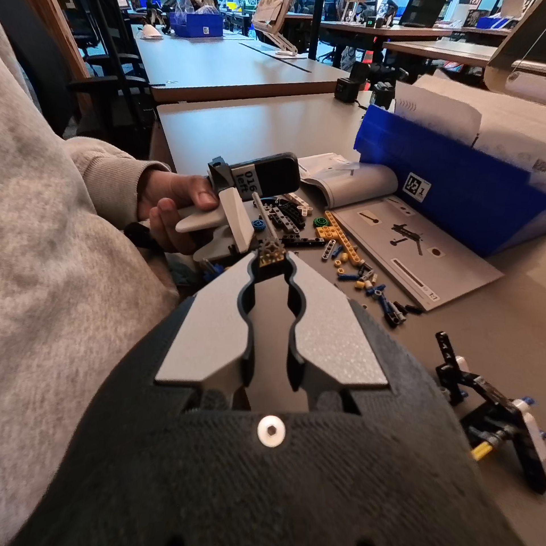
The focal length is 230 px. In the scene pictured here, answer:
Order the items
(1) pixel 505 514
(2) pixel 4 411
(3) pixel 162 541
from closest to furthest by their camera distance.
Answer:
1. (3) pixel 162 541
2. (2) pixel 4 411
3. (1) pixel 505 514

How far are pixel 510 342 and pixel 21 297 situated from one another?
388 mm

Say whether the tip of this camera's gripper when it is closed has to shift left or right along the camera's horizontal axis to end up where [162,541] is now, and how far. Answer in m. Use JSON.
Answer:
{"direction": "left", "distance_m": 0.018}

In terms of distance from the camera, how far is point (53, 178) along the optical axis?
0.177m

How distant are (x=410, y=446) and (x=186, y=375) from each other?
5.8cm

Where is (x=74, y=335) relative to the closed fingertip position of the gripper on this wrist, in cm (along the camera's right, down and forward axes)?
(-13.3, 5.7, 0.1)

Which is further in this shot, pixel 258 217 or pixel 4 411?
pixel 258 217

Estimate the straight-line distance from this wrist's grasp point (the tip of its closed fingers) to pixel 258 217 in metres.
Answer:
0.195

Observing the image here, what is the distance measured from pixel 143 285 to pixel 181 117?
57.6 cm

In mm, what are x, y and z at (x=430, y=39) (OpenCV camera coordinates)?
(1408, -2096, 2053)

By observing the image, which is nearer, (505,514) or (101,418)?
(101,418)

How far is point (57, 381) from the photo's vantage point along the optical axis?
0.137 m

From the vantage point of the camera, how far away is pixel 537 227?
0.275 m

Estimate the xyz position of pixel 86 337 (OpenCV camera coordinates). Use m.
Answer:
(-0.129, 0.044, 0.158)

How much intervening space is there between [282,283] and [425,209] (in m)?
0.260

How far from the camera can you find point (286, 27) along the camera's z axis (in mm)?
3374

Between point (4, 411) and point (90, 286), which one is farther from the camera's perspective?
point (90, 286)

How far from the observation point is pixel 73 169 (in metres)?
0.201

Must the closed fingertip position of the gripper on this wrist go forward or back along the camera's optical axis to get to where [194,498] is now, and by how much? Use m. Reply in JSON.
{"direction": "back", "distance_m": 0.112}

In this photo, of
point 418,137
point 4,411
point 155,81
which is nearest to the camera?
point 4,411

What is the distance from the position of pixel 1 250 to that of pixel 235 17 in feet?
19.480

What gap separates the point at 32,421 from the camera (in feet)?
0.401

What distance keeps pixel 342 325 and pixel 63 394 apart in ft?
0.549

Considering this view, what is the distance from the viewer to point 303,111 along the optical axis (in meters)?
0.662

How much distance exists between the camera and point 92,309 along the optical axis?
6.69 inches

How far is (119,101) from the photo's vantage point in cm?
96.6

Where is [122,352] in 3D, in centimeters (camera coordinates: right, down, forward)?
(-11.0, 5.8, 16.8)
